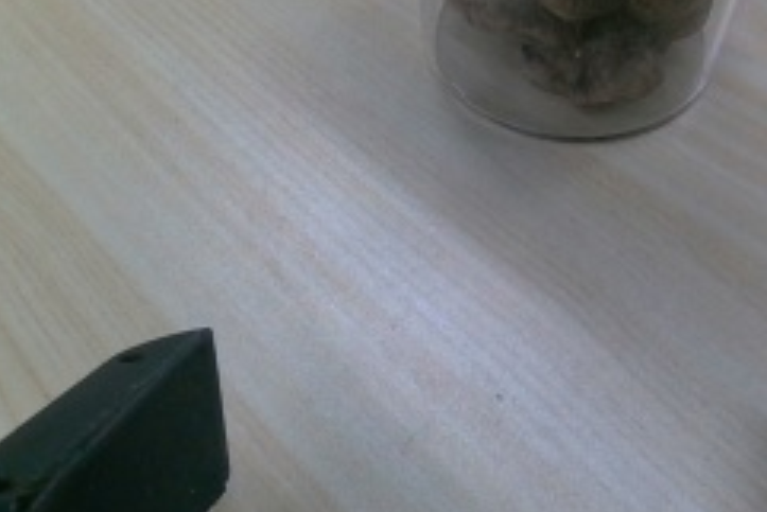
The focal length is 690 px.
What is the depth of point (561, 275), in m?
0.126
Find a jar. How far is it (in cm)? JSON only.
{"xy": [577, 17], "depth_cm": 11.5}
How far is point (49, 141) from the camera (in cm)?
14.1
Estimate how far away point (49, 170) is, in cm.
13.8
